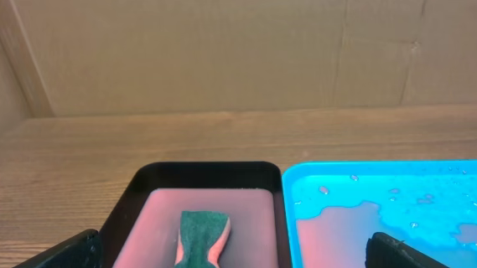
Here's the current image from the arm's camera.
Prompt: Report the distance the light blue plate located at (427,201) lies ahead of the fingertips along the gripper's heading. Measure in m. Reply in plain English.
Response: 0.200 metres or so.

Prompt: Give the horizontal offset in the image from the fingertips to the light blue plate. Measure in m. Reply in plain English.
Response: 0.239 metres right, roughly.

